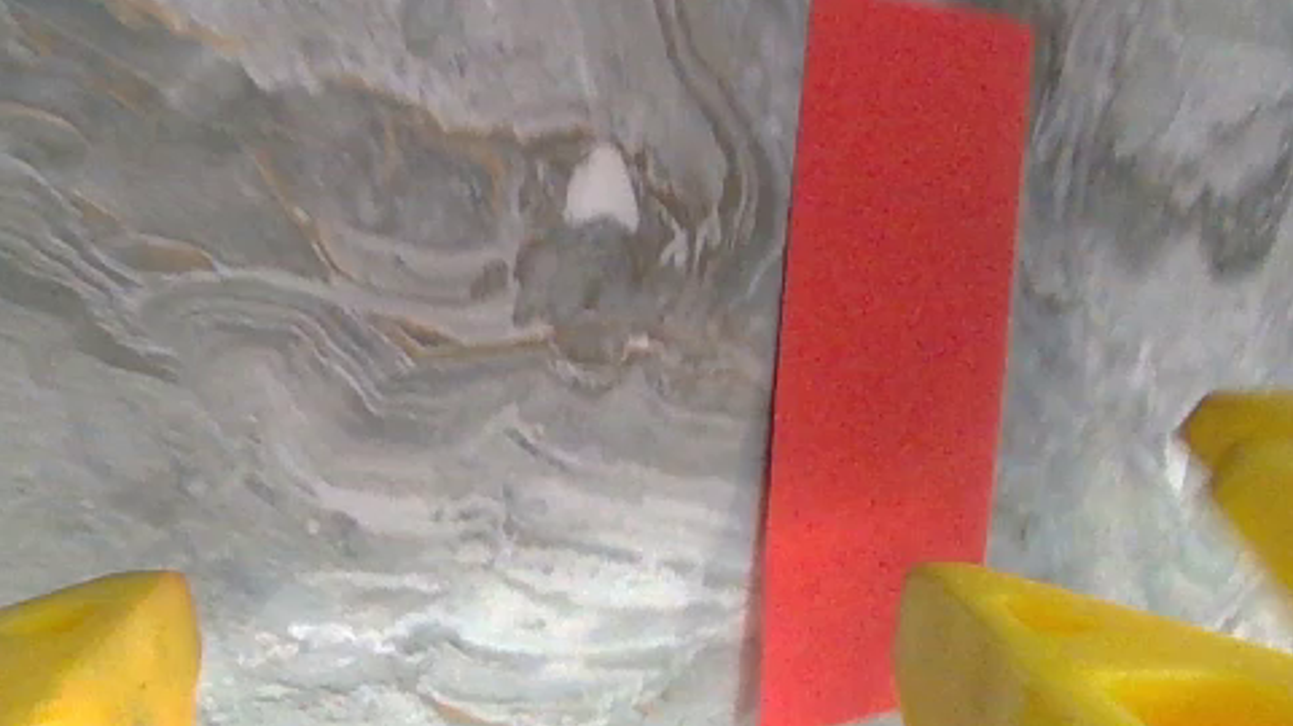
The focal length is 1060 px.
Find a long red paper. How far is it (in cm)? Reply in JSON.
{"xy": [904, 213], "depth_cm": 29.8}
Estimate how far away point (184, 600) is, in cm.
9.2
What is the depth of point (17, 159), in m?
0.153
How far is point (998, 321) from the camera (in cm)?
33.3
